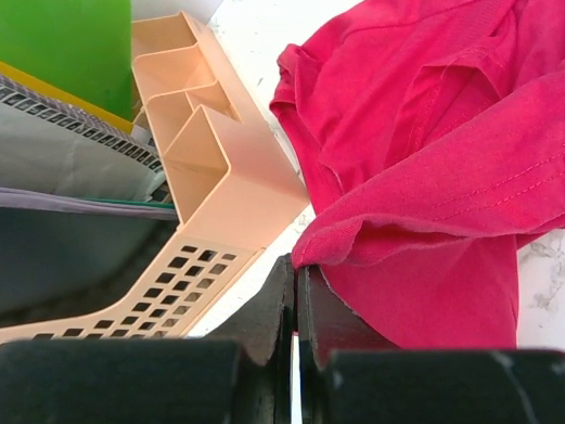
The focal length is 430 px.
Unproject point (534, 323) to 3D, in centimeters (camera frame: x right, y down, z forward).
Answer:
(13.7, 6.1, 22.3)

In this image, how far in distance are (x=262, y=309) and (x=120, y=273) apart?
0.30m

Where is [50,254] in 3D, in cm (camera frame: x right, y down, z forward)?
(-16.2, 3.0, 30.2)

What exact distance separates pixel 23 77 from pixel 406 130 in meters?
0.30

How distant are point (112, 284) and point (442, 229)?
0.962 feet

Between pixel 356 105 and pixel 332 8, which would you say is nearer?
pixel 356 105

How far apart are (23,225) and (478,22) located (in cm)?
31.8

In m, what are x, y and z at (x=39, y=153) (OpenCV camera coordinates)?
(-0.163, -0.039, 0.291)

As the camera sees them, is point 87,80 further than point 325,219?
Yes

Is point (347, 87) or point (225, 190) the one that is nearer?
point (225, 190)

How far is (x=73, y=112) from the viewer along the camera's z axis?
280 mm

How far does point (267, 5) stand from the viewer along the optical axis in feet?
1.55

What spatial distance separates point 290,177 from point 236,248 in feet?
0.25

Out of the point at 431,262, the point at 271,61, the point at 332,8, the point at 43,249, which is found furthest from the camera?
the point at 271,61

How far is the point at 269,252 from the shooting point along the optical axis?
380 mm

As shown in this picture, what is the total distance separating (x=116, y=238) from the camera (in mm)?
327

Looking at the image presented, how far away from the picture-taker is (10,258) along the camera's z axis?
28.5 cm

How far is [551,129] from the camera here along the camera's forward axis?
7.53 inches

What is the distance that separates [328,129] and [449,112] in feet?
0.33

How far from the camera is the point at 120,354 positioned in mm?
34

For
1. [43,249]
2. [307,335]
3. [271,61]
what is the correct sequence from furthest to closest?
[271,61]
[43,249]
[307,335]

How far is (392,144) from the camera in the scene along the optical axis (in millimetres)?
281

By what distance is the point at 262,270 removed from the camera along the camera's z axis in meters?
0.38
